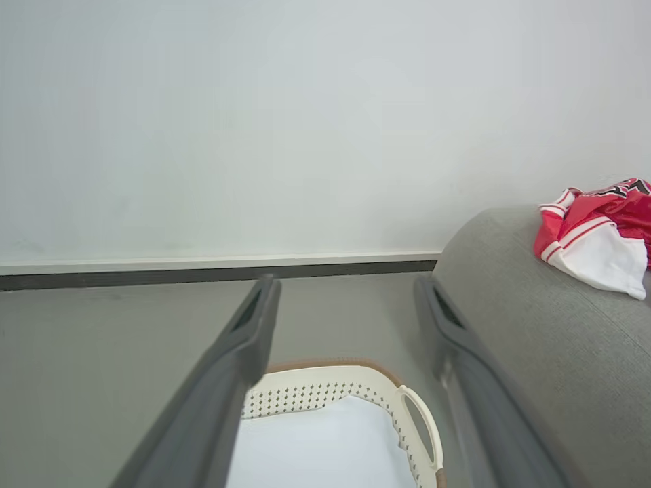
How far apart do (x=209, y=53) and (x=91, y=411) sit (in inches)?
23.92

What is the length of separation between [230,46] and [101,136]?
10.60 inches

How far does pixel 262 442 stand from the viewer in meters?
0.468

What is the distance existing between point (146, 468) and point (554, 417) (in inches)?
20.81

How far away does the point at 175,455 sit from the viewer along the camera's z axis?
0.054 meters

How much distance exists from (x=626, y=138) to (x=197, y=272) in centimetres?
119.4

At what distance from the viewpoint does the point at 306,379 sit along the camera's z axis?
1.594 ft

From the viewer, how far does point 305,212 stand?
76.4 cm

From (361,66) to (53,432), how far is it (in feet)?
2.584

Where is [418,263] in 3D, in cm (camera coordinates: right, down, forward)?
(26.8, 5.6, 94.2)

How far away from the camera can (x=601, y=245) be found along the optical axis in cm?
43.9

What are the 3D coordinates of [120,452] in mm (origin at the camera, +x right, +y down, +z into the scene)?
(-299, 304, 468)

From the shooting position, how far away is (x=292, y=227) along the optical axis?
0.779 m

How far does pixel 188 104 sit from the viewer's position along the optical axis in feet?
1.918

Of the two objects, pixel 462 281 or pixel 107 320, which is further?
pixel 107 320

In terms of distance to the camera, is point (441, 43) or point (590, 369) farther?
point (441, 43)

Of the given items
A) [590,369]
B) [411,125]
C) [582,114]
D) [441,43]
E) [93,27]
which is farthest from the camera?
[582,114]

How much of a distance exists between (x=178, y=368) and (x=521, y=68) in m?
0.914

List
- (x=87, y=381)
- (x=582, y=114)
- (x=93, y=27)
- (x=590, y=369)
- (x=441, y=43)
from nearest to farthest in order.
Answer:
(x=590, y=369) < (x=93, y=27) < (x=87, y=381) < (x=441, y=43) < (x=582, y=114)

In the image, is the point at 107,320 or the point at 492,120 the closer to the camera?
the point at 107,320

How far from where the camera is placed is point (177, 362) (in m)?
0.613

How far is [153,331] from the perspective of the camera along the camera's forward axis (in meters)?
0.661

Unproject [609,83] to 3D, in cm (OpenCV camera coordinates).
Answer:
(68.4, -38.9, 75.4)
